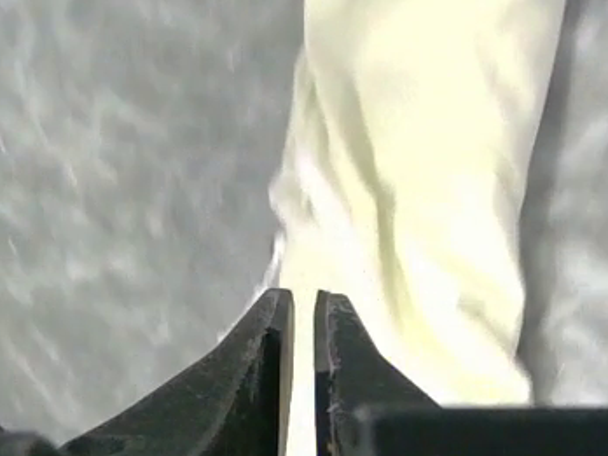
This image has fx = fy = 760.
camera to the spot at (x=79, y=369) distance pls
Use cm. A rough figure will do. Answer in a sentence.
The spot at (x=79, y=369) sits 32 cm from the camera.
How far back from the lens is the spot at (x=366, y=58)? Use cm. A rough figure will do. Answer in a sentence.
From the viewpoint of this photo, the spot at (x=366, y=58) is 23 cm away.
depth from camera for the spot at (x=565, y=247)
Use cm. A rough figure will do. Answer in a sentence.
The spot at (x=565, y=247) sits 21 cm from the camera.
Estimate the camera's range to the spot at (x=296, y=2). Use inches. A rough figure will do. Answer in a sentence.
The z-distance from the camera to the spot at (x=296, y=2) is 10 in.
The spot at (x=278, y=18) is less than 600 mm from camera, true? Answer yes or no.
Yes
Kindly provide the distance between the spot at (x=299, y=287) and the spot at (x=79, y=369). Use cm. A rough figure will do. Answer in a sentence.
The real-world distance between the spot at (x=299, y=287) and the spot at (x=79, y=369) is approximately 12 cm.
